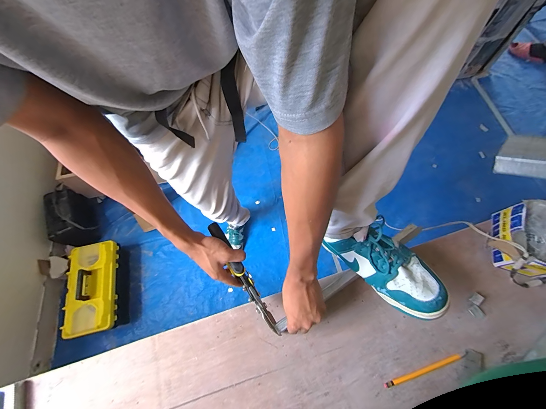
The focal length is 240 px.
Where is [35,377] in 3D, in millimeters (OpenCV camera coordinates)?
(-486, 356, 482)

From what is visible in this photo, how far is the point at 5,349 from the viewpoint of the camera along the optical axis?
36.75 inches

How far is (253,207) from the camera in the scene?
1388mm

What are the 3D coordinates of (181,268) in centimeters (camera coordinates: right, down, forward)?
(-49.6, 34.6, 126.9)

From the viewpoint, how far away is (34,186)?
4.006ft

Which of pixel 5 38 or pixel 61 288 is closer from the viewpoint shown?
pixel 5 38

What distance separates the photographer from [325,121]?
22.0 cm

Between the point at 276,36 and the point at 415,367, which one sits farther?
the point at 415,367

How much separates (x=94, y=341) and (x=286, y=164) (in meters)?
1.436

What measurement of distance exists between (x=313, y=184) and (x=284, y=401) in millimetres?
440

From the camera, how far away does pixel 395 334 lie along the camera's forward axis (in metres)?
0.485

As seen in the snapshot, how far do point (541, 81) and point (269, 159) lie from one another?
80.72 inches

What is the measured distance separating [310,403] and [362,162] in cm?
45.6

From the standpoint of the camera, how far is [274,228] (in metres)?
1.327

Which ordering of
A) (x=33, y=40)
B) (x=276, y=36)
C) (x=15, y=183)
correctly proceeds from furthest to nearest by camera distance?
(x=15, y=183) → (x=33, y=40) → (x=276, y=36)

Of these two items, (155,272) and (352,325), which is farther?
(155,272)

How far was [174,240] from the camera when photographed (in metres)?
0.408

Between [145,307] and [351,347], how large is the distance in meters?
1.116

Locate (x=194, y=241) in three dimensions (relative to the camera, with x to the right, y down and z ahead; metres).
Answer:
(-0.140, 0.066, 0.419)

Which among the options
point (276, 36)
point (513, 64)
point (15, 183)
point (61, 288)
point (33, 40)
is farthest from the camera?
point (513, 64)

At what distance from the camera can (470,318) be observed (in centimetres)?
48.7

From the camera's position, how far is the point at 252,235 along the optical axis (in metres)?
1.328

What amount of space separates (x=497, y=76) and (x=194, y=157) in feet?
7.743
